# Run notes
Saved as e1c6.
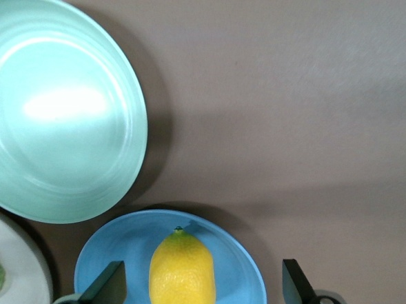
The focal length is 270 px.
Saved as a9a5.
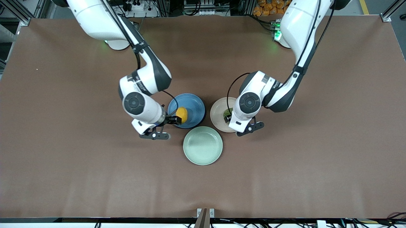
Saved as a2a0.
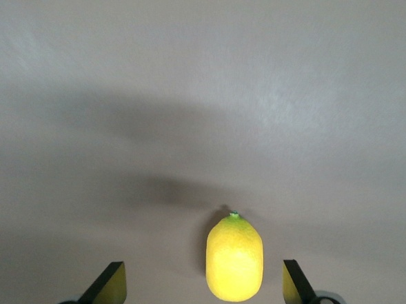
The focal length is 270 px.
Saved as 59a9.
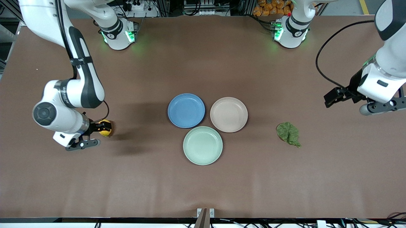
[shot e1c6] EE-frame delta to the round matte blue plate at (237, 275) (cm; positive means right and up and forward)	[2.6, -5.8, 9.0]
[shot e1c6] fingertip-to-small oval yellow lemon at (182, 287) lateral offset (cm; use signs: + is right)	-2.1
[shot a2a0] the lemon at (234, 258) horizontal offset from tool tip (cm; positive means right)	2.2
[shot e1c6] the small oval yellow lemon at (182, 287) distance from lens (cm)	21.3
